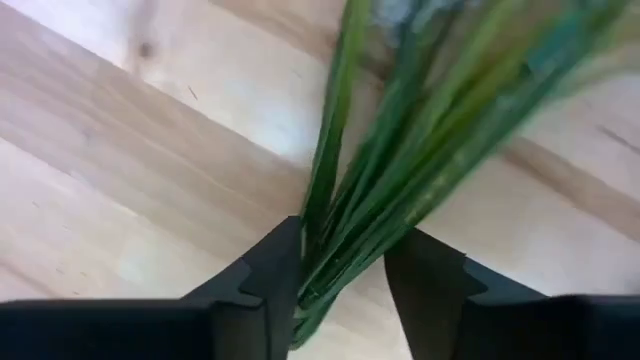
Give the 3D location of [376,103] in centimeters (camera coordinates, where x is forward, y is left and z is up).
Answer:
(10.2, -1.8, 2.3)

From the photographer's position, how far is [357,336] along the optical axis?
11.9 centimetres

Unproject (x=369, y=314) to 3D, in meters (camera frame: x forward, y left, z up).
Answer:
(0.117, -0.019, -0.050)

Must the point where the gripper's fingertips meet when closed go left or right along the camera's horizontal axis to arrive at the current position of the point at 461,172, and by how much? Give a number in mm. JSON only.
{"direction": "right", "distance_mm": 33}

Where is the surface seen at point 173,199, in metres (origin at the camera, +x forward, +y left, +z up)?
(0.117, 0.052, -0.008)

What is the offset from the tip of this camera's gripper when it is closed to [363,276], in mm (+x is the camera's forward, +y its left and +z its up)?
(5, -5, -17)

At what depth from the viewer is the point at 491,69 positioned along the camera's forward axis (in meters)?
0.093

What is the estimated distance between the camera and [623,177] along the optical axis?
3.91 inches

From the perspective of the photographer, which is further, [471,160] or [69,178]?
[69,178]

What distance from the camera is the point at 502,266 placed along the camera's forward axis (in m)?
0.109

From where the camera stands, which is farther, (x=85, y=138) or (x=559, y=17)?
(x=85, y=138)

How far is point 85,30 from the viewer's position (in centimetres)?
10.9

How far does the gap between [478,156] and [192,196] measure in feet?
0.315

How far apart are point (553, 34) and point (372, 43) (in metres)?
0.050

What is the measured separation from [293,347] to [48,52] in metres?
0.136

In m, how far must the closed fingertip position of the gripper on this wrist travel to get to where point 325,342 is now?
0.046

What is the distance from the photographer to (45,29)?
4.35 inches

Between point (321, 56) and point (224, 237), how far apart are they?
0.071 meters

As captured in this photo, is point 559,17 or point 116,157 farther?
point 116,157

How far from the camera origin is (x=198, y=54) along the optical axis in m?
0.106

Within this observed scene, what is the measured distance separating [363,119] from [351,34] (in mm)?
26

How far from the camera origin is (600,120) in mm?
97

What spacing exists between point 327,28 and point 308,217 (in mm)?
60

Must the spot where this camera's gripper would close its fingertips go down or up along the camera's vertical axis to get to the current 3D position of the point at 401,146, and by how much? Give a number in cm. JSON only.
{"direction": "up", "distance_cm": 2.7}

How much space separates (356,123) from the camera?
10.4 centimetres
